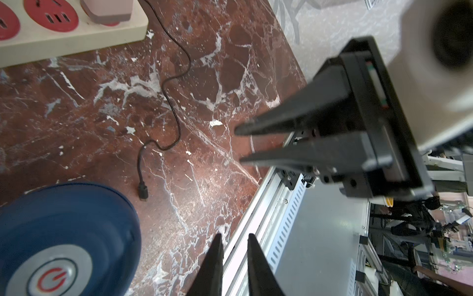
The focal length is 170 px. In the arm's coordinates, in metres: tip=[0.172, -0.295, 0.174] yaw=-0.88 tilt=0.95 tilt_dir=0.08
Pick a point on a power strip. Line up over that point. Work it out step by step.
Power strip: at (38, 43)
Where the gripper would land: (157, 215)
Gap right in the image ≈ -0.131 m
Gap up in the image ≈ 0.154 m
Image right, in the arm's axes = (cos(yaw), sin(yaw)) = (cos(-0.88), sin(-0.88)) = (0.637, -0.771)
Image up, in the arm's axes = (-sin(yaw), cos(yaw)) = (0.771, 0.637)
Move = gap right × image right + gap up × image up = -0.131 × (0.637, -0.771) + 0.154 × (0.771, 0.637) = (0.035, 0.199) m
Target = tip + move = (0.172, -0.295) + (0.035, 0.199) = (0.207, -0.096) m
Distance to move = √(0.035² + 0.199²) = 0.202 m
Already lined up (within 0.02 m)? 0.202 ≥ 0.02, so no
